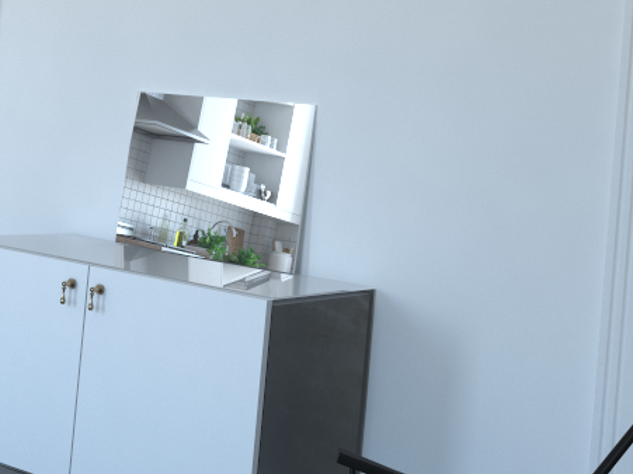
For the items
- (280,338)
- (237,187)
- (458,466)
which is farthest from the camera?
(280,338)

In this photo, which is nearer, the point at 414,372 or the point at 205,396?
the point at 205,396

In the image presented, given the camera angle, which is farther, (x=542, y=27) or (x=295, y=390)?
(x=295, y=390)

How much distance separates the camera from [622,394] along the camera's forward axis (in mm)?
3229

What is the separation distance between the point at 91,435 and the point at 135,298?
41cm

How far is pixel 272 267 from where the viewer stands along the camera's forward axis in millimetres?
3735

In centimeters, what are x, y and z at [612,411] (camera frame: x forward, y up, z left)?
(324, -42, -73)

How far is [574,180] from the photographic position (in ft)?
10.8

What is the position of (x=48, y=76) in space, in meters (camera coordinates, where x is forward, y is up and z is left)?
(4.28, 0.56, 0.95)

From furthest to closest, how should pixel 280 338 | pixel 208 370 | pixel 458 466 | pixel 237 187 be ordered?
pixel 280 338, pixel 237 187, pixel 458 466, pixel 208 370

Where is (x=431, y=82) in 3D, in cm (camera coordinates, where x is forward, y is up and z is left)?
(350, 44, -32)

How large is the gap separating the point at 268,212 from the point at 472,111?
71 centimetres

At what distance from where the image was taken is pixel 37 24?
430 centimetres

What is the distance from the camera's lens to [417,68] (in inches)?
139

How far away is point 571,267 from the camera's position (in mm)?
3312

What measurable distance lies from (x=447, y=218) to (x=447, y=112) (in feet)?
0.96

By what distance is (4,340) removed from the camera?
11.9ft

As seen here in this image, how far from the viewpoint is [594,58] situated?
10.7ft

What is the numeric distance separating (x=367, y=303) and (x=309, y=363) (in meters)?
0.78

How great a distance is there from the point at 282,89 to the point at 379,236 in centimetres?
55

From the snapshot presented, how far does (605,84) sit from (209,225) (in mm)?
1290

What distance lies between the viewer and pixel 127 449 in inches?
133

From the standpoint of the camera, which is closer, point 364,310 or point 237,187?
point 237,187
